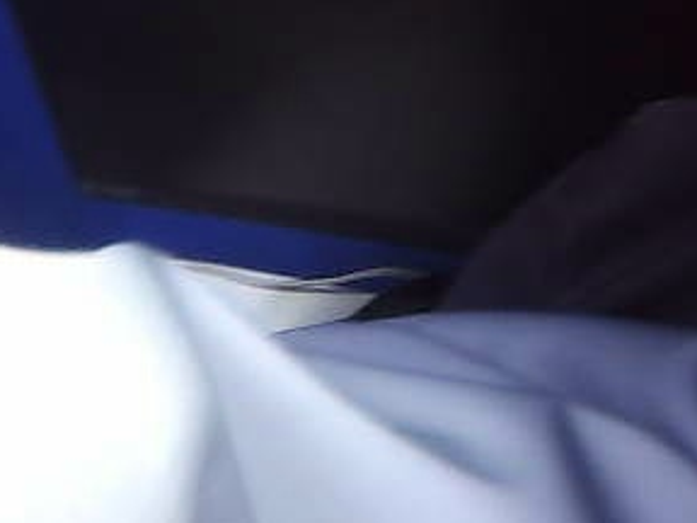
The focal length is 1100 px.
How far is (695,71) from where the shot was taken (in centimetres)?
30.8

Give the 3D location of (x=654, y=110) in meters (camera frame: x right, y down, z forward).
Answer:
(0.084, -0.042, 0.311)

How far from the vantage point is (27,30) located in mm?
436

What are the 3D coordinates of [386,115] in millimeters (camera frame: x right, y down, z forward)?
(13, -49, 370)

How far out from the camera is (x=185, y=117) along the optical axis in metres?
0.422

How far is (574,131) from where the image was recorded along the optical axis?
33.7 cm

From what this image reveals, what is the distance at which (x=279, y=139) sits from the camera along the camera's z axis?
404 millimetres

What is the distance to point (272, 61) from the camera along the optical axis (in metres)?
0.380

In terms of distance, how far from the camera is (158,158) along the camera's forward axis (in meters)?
0.448

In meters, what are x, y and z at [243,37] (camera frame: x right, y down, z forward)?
(-0.036, -0.078, 0.379)

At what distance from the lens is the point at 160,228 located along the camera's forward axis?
27.24 inches

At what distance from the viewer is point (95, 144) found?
463mm
